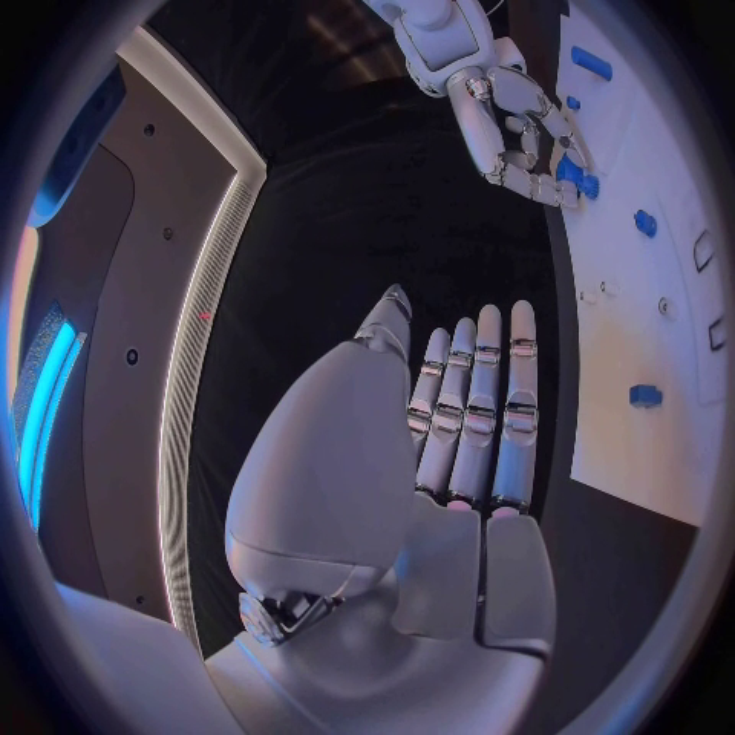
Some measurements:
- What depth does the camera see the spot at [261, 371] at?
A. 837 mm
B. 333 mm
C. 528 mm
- A
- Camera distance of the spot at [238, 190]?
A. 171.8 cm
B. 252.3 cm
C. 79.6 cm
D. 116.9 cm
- D
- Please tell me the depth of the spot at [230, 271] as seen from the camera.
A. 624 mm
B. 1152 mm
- B
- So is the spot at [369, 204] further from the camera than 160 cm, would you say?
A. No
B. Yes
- A
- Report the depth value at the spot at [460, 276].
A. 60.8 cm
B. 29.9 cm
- A
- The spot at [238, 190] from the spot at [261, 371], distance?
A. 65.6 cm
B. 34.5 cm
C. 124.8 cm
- C
